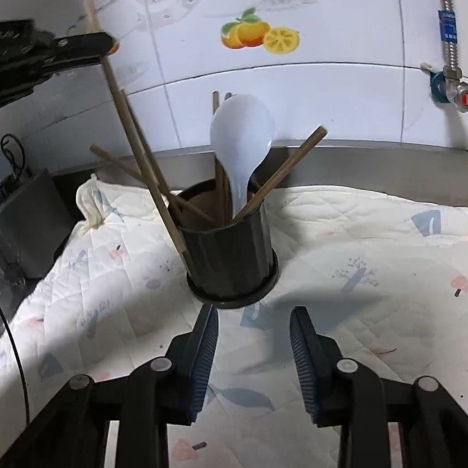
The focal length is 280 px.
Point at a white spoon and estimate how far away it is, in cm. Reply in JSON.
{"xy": [241, 126], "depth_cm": 28.6}
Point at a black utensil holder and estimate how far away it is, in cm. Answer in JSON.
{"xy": [231, 262], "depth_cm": 26.5}
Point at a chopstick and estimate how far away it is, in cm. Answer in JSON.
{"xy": [321, 132], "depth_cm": 17.3}
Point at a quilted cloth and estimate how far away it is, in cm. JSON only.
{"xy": [453, 294], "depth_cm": 25.5}
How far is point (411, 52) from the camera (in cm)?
24.1
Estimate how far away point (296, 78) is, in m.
0.308
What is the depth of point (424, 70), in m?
0.250
